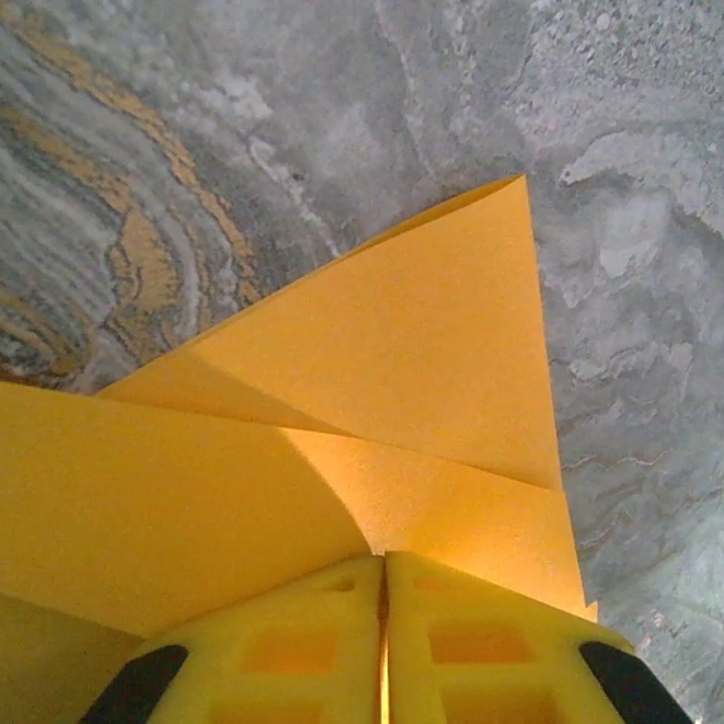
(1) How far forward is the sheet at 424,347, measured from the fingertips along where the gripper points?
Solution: approximately 0.3 inches
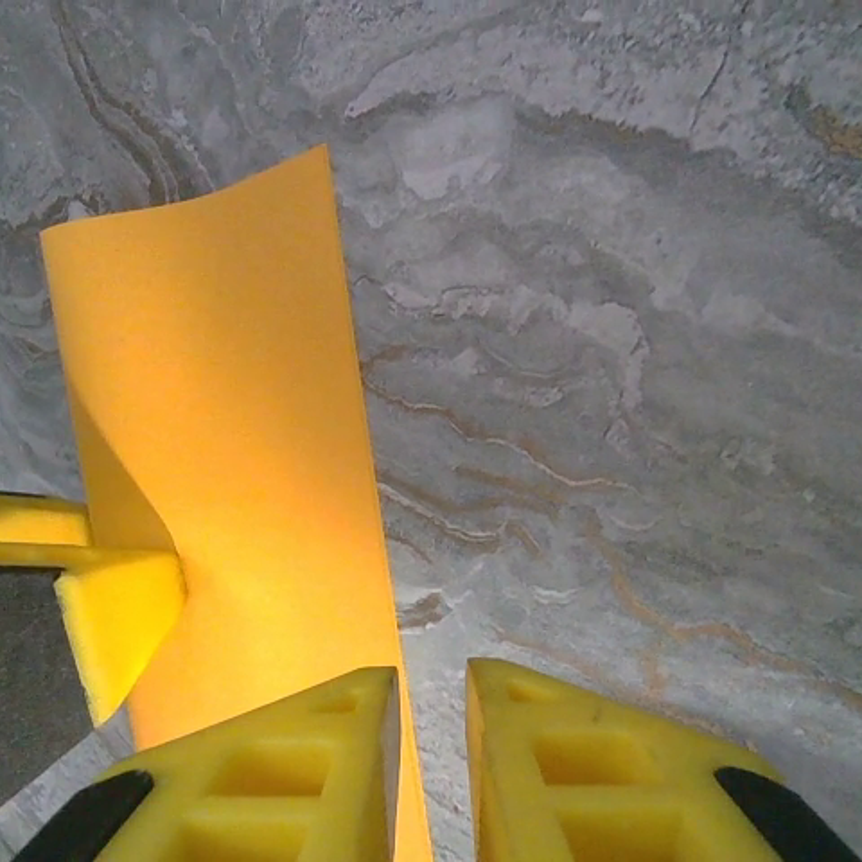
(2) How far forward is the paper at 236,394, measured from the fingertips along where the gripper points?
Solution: approximately 3.4 inches
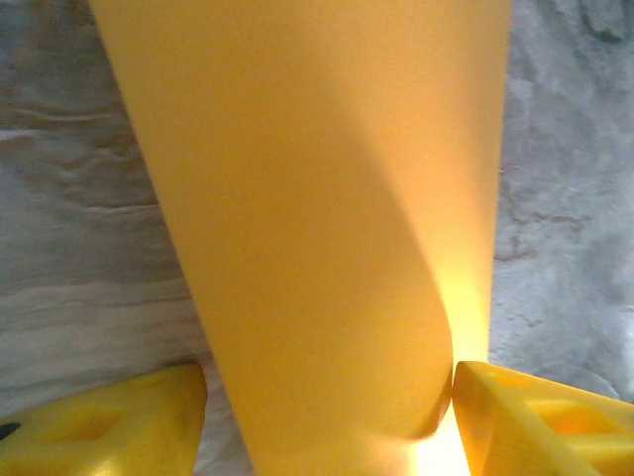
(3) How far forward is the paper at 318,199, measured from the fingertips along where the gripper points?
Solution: approximately 0.7 inches
